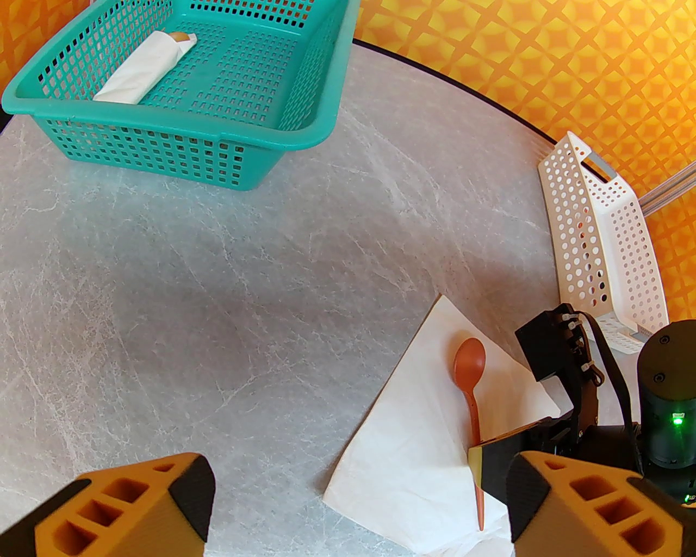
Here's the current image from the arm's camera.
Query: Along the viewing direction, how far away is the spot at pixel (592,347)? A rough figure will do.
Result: ~387 mm
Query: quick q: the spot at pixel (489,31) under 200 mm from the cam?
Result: no
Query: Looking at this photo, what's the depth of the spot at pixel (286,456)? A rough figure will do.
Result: ~227 mm
